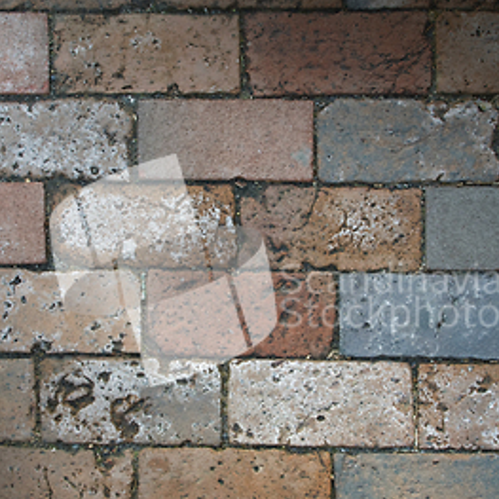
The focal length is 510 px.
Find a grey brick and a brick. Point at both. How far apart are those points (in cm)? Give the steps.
Grey brick: pixel (431, 315), depth ~ 55.5 cm
Brick: pixel (234, 492), depth ~ 56.2 cm
Gap across the image ~ 29.0 cm
Depth gap = 56.2 - 55.5 = 0.7 cm
Total distance = sqrt(gap across the image**2 + depth gap**2) = sqrt(29.0**2 + 0.7**2) = 29.0 cm
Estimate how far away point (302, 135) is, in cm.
55.3
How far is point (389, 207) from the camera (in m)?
0.55
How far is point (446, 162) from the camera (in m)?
0.55
